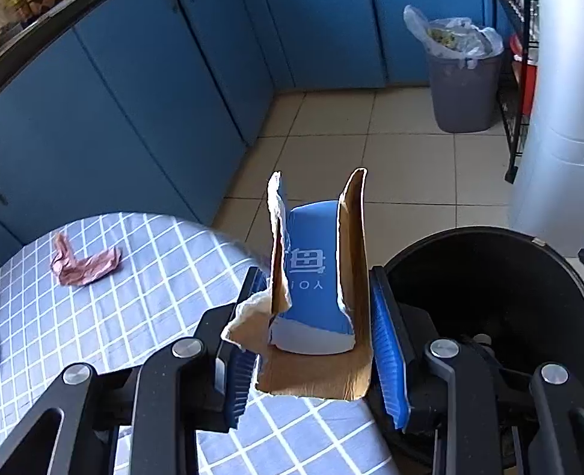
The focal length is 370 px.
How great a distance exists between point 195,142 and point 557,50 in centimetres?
90.9

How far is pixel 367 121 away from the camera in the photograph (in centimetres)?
124.7

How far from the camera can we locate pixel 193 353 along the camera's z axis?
78mm

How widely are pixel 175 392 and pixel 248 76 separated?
1.304 metres

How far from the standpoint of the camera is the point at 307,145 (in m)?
1.257

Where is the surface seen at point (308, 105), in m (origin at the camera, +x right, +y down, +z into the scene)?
(0.063, -0.514, 1.390)

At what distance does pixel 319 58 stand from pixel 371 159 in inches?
17.80

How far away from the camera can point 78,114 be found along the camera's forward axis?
627 mm

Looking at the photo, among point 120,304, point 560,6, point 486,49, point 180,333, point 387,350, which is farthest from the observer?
point 486,49

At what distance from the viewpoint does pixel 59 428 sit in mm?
54

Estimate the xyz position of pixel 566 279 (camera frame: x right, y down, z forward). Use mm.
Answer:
(244, 46, 266)

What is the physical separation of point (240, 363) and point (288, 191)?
108.6cm

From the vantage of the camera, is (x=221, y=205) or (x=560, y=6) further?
(x=221, y=205)

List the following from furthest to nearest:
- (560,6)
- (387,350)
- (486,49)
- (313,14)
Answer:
(313,14)
(486,49)
(560,6)
(387,350)

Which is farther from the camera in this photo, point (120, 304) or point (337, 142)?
point (337, 142)

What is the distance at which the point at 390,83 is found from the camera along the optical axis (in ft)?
4.184

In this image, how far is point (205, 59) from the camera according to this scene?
98.4cm

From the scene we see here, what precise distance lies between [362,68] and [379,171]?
0.441m

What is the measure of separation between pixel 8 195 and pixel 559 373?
712 mm

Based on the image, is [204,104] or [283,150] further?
[283,150]

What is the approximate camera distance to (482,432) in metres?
0.053

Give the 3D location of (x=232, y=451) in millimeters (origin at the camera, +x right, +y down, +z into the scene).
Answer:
(-39, 136, 205)

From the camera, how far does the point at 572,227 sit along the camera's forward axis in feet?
2.211
